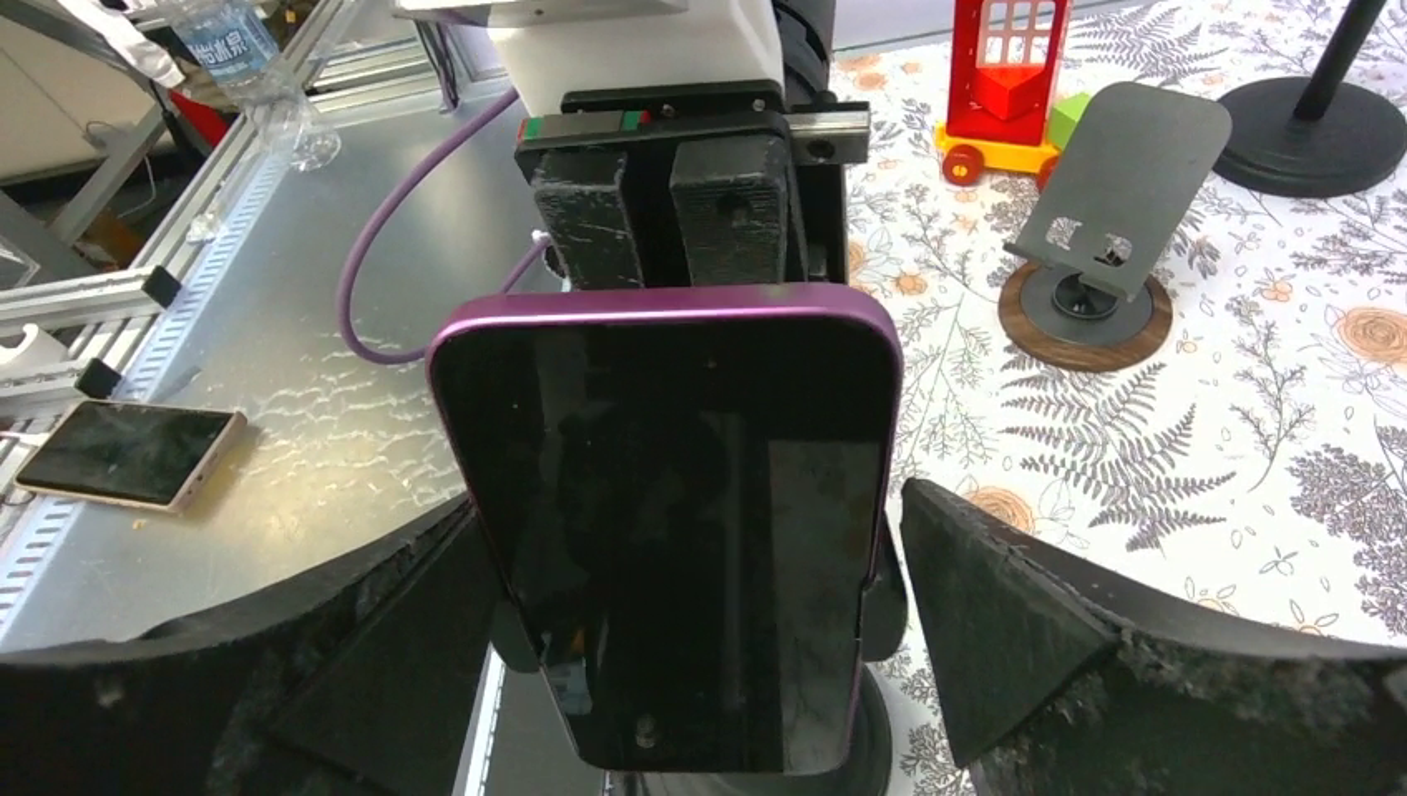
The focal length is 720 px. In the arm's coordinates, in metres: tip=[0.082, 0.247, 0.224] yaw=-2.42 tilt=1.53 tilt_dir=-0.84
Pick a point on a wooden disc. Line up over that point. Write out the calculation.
Wooden disc: at (1067, 355)
Going straight down, the gripper lands at: (815, 740)
Offset right in the picture ≈ 0.161 m
Offset up in the picture ≈ 0.193 m
Picture right, in the arm's axes = (cos(yaw), sin(yaw)) = (cos(-2.42), sin(-2.42)) = (-0.751, -0.661)
Picture up, in the arm's axes = (-sin(yaw), cos(yaw)) = (0.661, -0.751)
Move = offset right * picture right + offset up * picture up = 0.161 * (-0.751, -0.661) + 0.193 * (0.661, -0.751) = (0.007, -0.251) m
Target = tip + move = (0.082, 0.247) + (0.007, -0.251) = (0.089, -0.004) m
Length of the move = sqrt(0.007^2 + (-0.251)^2) = 0.251 m
Lined up before moving (within 0.02 m)? 0.251 >= 0.02, so no
